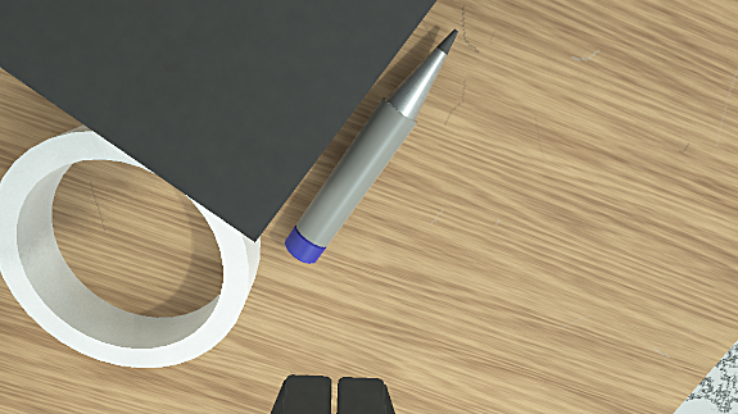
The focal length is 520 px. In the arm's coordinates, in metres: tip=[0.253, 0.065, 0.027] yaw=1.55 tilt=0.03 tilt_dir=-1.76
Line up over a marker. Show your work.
Marker: at (365, 159)
Where the gripper would land: (349, 210)
Gap right in the image ~ 0.005 m
Gap up in the image ~ 0.018 m
Image right, in the arm's axes = (cos(yaw), sin(yaw)) = (cos(1.55), sin(1.55)) = (0.021, 1.000)
Image up, in the arm's axes = (-sin(yaw), cos(yaw)) = (-1.000, 0.021)
Move = gap right * image right + gap up * image up = 0.005 * (0.021, 1.000) + 0.018 * (-1.000, 0.021) = (-0.018, 0.005) m
New position = tip + move = (0.253, 0.065) + (-0.018, 0.005) = (0.235, 0.070) m
Distance to move = sqrt((-0.018)**2 + 0.005**2) = 0.019 m
Lined up before moving (within 0.02 m)? 0.019 < 0.02, so yes
